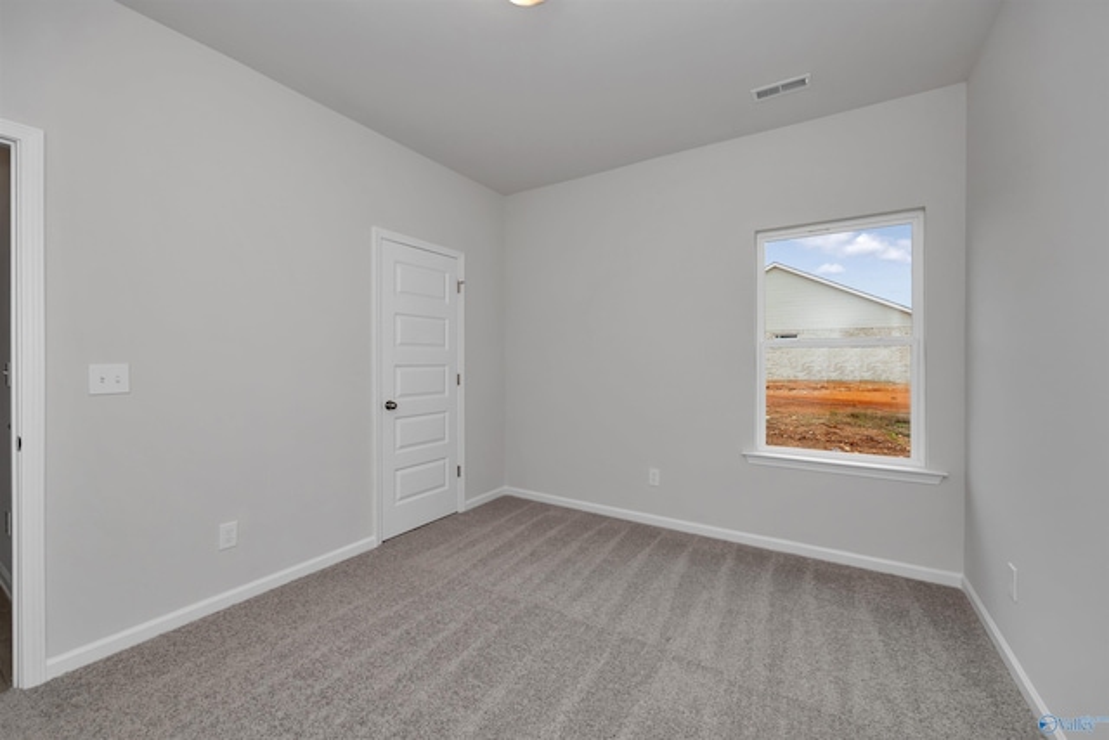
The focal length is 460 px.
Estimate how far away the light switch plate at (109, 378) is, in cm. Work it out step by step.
Endpoints: (88, 379), (130, 379)
Actual span ~ 18.1 cm
Apparent span = 130 - 88 = 42 px
Depth = focal length * actual span / apparent span = 460 * 18.1 / 42 = 198.2 cm
